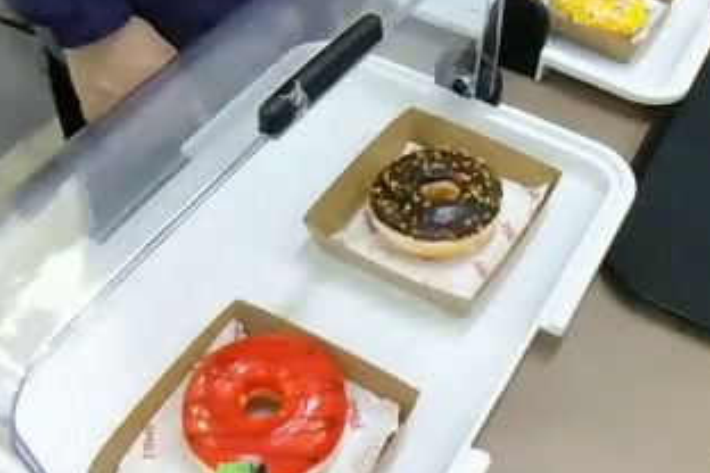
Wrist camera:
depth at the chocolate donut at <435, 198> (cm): 57.0
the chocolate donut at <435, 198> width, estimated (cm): 9.1
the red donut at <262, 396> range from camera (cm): 45.4
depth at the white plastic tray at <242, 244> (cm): 55.2
